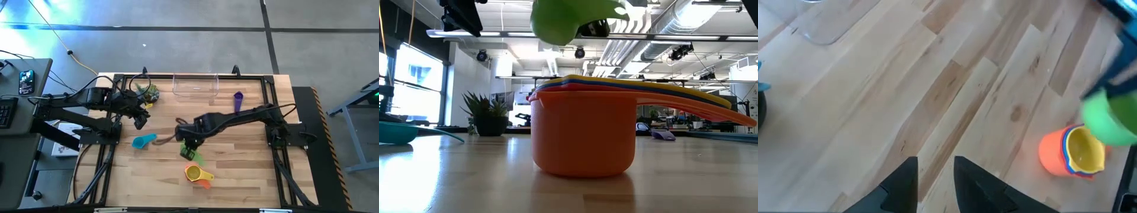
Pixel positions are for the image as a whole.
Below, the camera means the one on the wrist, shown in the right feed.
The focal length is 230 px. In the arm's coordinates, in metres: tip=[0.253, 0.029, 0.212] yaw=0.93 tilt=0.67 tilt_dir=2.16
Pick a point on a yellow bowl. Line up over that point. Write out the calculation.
Yellow bowl: at (1083, 149)
Going straight down, the gripper lands at: (883, 184)
Gap right in the image ≈ 0.307 m
Gap up in the image ≈ 0.055 m
Image right, in the arm's axes = (cos(yaw), sin(yaw)) = (cos(0.93), sin(0.93)) = (0.598, 0.802)
Image up, in the arm's axes = (-sin(yaw), cos(yaw)) = (-0.802, 0.598)
Move = gap right × image right + gap up × image up = 0.307 × (0.598, 0.802) + 0.055 × (-0.802, 0.598) = (0.139, 0.279) m
New position = tip + move = (0.253, 0.029) + (0.139, 0.279) = (0.392, 0.308) m
Distance to move = √(0.139² + 0.279²) = 0.312 m
Already lined up (within 0.02 m)? 0.312 ≥ 0.02, so no
